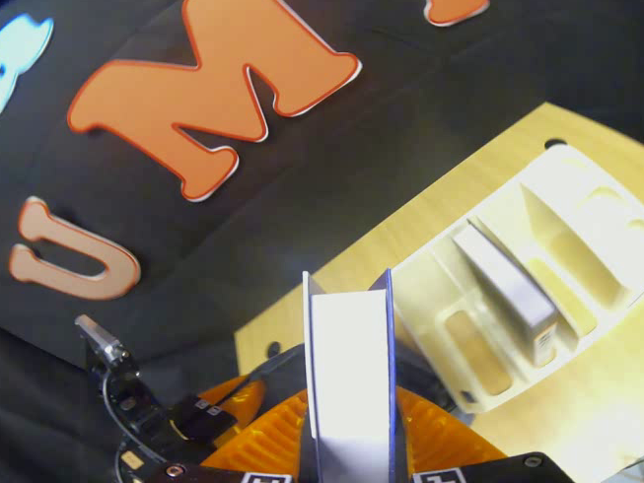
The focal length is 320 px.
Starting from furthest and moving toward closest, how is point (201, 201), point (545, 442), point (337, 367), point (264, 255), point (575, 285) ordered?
point (264, 255) → point (201, 201) → point (575, 285) → point (545, 442) → point (337, 367)

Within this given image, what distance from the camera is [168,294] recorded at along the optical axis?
2.230 feet

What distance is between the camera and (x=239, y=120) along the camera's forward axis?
0.431 metres

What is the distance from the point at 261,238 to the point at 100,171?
369 mm

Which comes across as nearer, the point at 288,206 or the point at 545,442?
the point at 545,442

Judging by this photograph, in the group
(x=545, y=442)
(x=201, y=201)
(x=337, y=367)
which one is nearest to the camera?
(x=337, y=367)

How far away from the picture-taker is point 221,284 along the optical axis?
0.731 m

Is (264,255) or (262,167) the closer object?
(262,167)

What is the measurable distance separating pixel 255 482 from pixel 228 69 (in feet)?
1.531

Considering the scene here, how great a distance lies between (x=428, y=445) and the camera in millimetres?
78

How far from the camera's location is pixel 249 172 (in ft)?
1.727

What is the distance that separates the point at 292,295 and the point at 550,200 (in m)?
0.701

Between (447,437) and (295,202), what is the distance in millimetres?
576

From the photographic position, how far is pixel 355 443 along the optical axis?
9.0 centimetres

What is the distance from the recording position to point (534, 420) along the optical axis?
12.88 inches

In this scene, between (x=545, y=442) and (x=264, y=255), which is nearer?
(x=545, y=442)

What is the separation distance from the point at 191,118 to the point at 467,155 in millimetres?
629

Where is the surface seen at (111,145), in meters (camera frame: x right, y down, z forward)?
(-0.315, -0.168, 0.374)

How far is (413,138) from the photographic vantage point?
0.604 m

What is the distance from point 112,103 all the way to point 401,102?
481 millimetres

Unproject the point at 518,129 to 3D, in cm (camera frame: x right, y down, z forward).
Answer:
(51.2, -35.1, 67.3)

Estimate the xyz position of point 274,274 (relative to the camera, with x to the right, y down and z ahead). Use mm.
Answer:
(-120, 94, 785)

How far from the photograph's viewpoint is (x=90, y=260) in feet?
1.675
